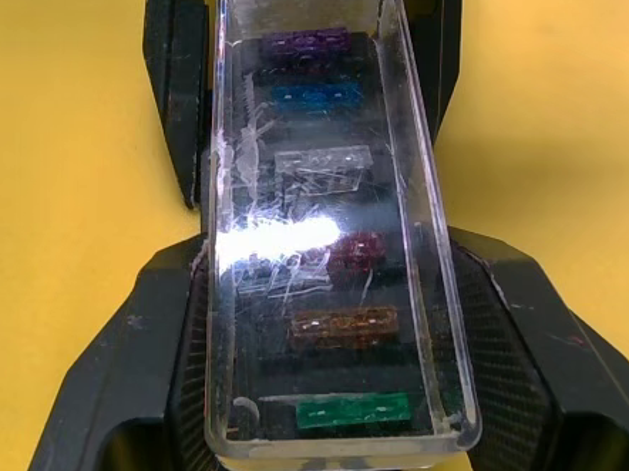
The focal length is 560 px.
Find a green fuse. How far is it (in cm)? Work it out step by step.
Position in the image: (374, 407)
Edges: (296, 415), (408, 405)
Size in the image = sqrt((408 - 296)**2 + (415 - 405)**2) = 112 px
Physical size ~ 1.6 cm
Distance = focal length * physical size / size in the image = 560 * 1.6 / 112 = 8.0 cm
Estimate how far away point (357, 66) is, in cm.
11.1
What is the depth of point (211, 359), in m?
0.080
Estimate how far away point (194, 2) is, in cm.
13.5
